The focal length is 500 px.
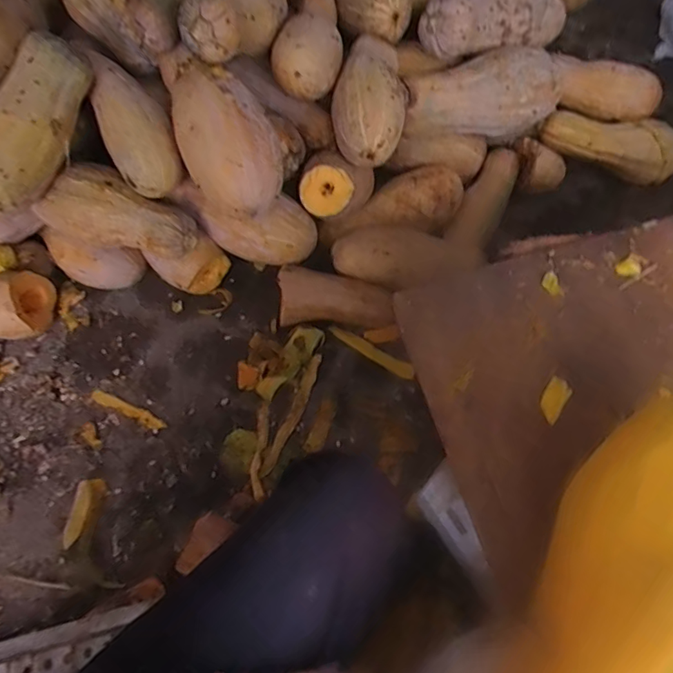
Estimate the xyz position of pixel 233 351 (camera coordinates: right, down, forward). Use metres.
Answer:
(-0.201, 0.029, 0.965)

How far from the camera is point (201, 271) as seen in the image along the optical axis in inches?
37.14

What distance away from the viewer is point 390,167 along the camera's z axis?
106.2 cm

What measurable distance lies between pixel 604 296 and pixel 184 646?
523 millimetres

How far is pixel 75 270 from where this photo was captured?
100.0cm

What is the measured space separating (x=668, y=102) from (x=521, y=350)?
105.2 centimetres

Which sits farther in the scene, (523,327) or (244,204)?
(244,204)

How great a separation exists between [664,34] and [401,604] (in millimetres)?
1251

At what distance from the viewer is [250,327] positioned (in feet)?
3.26

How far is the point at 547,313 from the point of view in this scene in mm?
546

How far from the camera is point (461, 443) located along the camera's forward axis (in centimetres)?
49.5

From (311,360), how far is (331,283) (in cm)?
15.0

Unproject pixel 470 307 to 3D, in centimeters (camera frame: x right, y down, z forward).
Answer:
(15.1, -3.3, 55.9)

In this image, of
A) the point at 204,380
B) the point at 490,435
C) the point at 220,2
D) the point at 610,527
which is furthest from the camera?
the point at 204,380

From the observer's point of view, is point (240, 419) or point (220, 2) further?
point (240, 419)

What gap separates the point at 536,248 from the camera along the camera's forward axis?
1.944 ft

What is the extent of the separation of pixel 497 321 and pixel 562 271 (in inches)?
4.09

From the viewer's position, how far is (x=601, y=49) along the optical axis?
1.34 metres

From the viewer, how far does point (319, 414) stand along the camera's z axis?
35.31 inches

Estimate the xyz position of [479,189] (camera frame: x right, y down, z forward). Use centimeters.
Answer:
(30.7, -31.4, 106.4)

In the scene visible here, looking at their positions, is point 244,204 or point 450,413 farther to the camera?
point 244,204

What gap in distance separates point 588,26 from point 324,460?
5.044ft

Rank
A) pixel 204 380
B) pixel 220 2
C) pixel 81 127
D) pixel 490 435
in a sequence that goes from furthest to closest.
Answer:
pixel 204 380 > pixel 81 127 > pixel 220 2 > pixel 490 435
